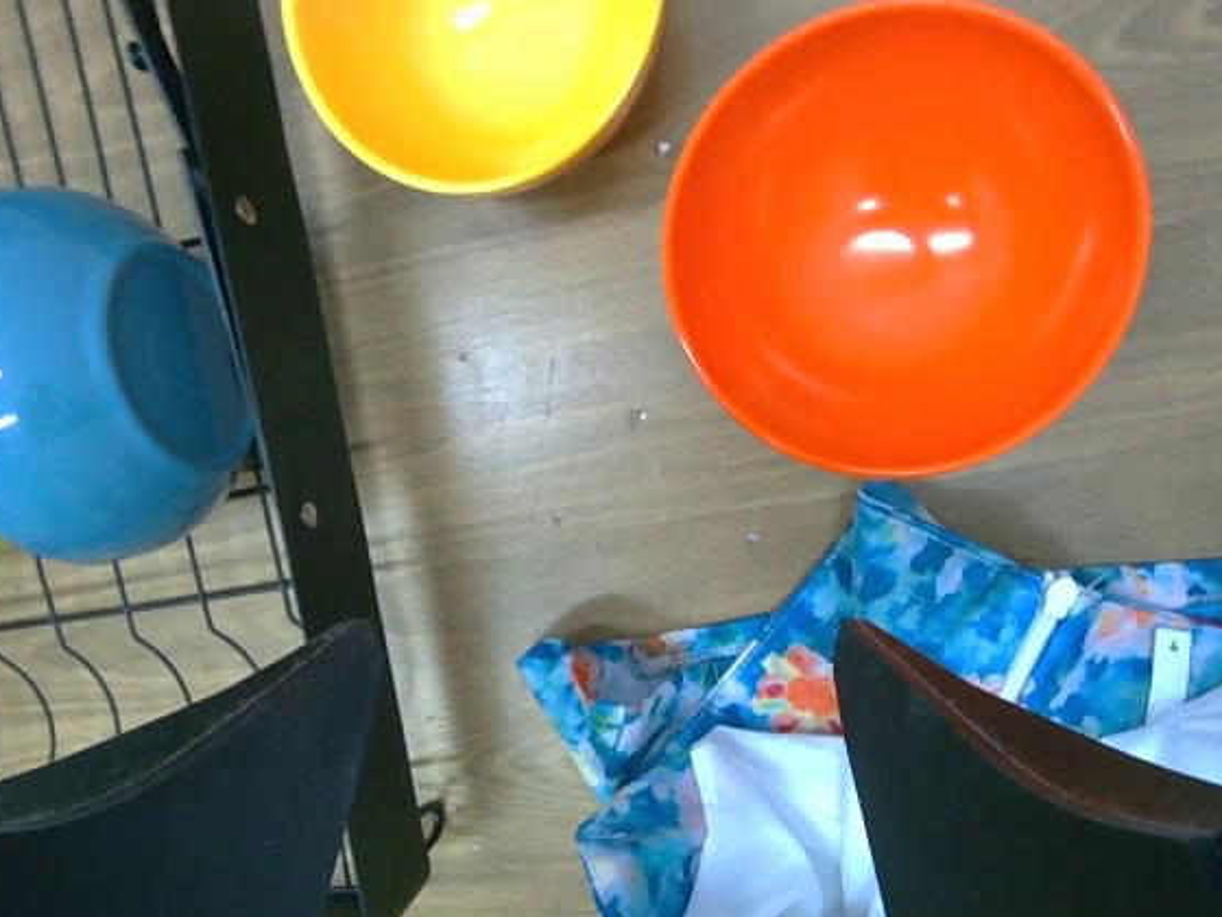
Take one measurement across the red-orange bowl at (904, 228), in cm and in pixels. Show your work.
True size ≈ 11.3 cm
Edge pixels: (662, 239), (1148, 239)
Size in the image = 1148 - 662 = 486 px
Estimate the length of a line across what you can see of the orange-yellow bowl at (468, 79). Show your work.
True size ≈ 9.6 cm
Edge pixels: (308, 97), (636, 97)
Size in the image = 636 - 308 = 328 px
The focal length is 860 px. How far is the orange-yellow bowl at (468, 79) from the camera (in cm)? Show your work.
Depth = focal length * true size / size in the image = 860 * 9.6 / 328 = 25.2 cm
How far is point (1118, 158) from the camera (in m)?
0.195
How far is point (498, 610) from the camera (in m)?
0.326
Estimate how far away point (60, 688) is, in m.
0.371
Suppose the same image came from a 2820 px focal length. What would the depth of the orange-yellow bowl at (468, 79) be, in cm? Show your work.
Depth = focal length * true size / size in the image = 2820 * 9.6 / 328 = 82.5 cm
